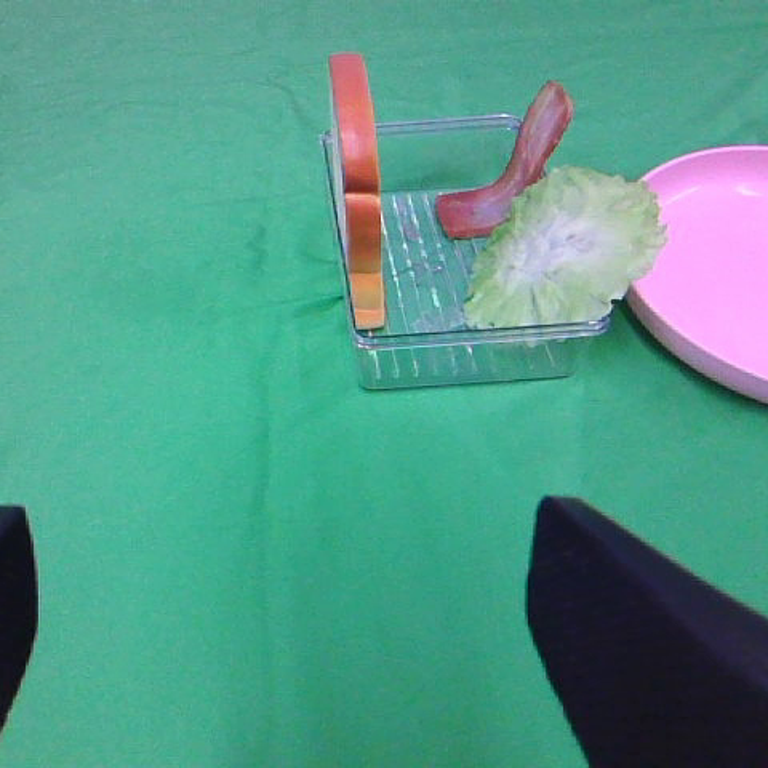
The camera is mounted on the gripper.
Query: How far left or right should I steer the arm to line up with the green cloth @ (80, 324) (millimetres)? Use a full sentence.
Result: The horizontal offset in the image from the tool tip to the green cloth @ (80, 324) is 116 millimetres to the left.
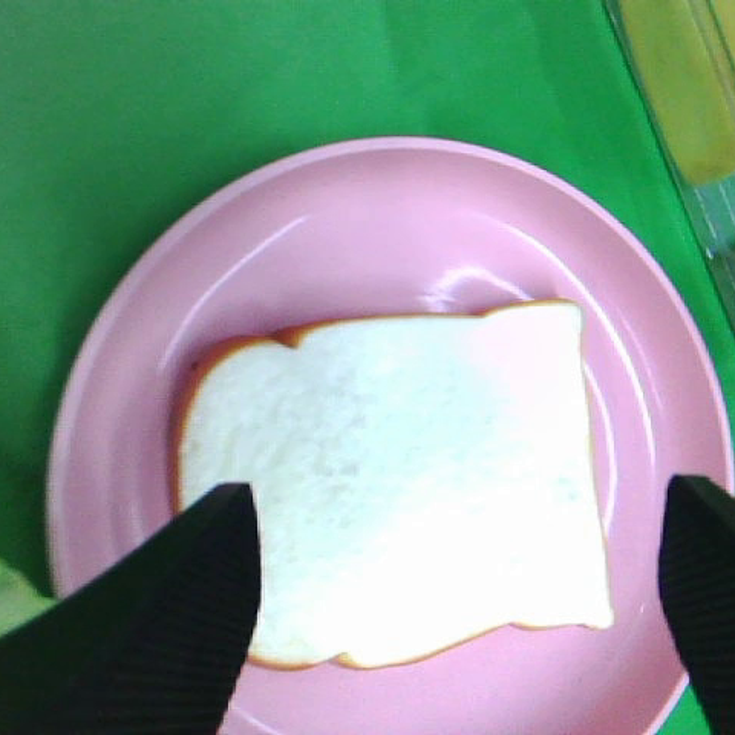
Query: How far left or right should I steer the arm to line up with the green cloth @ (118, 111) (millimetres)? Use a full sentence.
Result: The horizontal offset in the image from the tool tip to the green cloth @ (118, 111) is 98 millimetres to the left.
